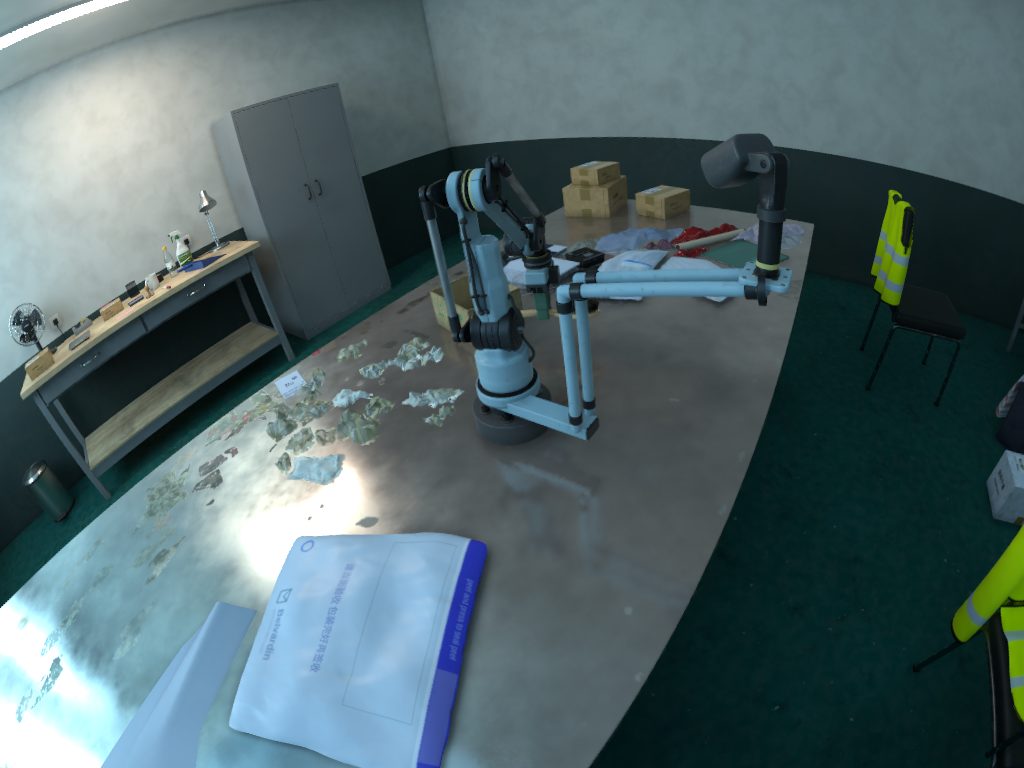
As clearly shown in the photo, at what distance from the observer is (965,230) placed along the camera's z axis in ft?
6.50

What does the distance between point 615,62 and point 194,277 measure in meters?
3.38

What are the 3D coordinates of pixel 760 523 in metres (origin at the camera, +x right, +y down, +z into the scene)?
(0.908, 0.510, 1.474)

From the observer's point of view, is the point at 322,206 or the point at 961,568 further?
the point at 322,206

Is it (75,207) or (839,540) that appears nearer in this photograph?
(839,540)

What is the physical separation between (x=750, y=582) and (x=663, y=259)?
113.6 centimetres

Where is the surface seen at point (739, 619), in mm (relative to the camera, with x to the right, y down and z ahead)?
(715, 740, 1206)

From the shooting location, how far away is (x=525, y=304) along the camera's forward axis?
4.442 ft

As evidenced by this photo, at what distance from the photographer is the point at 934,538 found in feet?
3.86

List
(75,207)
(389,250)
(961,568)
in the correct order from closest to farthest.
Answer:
(961,568)
(75,207)
(389,250)

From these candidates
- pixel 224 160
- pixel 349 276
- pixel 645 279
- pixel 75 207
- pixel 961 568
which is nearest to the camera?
pixel 645 279

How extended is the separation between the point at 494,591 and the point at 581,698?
0.21 meters

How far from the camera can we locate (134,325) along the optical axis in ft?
6.82

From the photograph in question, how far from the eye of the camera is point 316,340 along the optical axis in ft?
10.73

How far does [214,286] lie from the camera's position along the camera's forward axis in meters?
2.46

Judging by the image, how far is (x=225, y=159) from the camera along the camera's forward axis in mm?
2624

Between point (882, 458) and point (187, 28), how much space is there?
16.040ft

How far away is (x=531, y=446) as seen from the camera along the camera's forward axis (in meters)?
0.86

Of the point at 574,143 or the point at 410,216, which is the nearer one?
the point at 574,143

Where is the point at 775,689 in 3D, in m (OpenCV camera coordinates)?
(0.766, 0.888, 0.987)

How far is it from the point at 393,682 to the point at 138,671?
20.37 inches

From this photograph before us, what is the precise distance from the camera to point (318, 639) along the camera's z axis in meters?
0.56

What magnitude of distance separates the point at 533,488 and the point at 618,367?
0.39m
